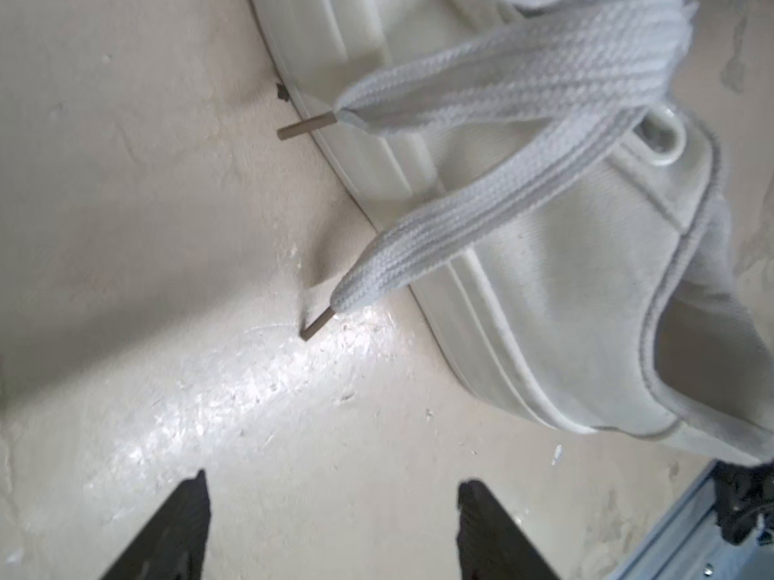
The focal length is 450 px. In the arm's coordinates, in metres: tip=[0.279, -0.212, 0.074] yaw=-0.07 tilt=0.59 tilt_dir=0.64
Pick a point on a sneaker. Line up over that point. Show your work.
Sneaker: at (435, 117)
Where the gripper would land: (242, 398)
Error right in the image ≈ 0.029 m
Error up in the image ≈ 0.078 m
Image right, in the arm's axes = (cos(yaw), sin(yaw)) = (cos(-0.07), sin(-0.07)) = (0.998, -0.070)
Image up, in the arm's axes = (-sin(yaw), cos(yaw)) = (0.070, 0.998)
Move = error right · image right + error up · image up = 0.029 · (0.998, -0.070) + 0.078 · (0.070, 0.998) = (0.034, 0.076) m
Goal = tip + move = (0.279, -0.212) + (0.034, 0.076) = (0.313, -0.136) m
Distance to move = √(0.034² + 0.076²) = 0.083 m
Lined up already (within 0.02 m)? 0.083 ≥ 0.02, so no
